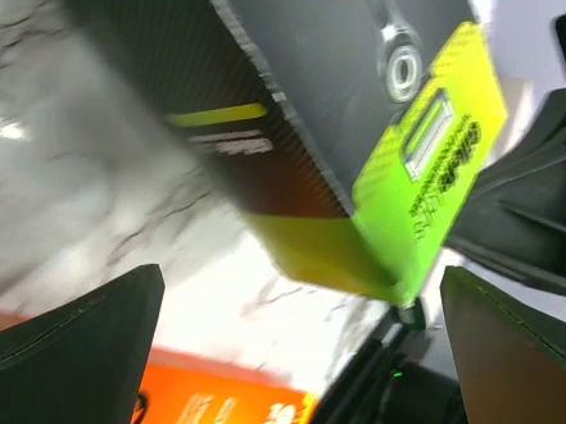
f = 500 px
Prompt: If I'm looking through this camera, how far away is point [349, 392]?
Response: 38.9 centimetres

Prompt: How far off is point [448, 178] from point [114, 215]?
Response: 11.5 centimetres

Prompt: Depth to point [188, 46], please.
Response: 12.4 centimetres

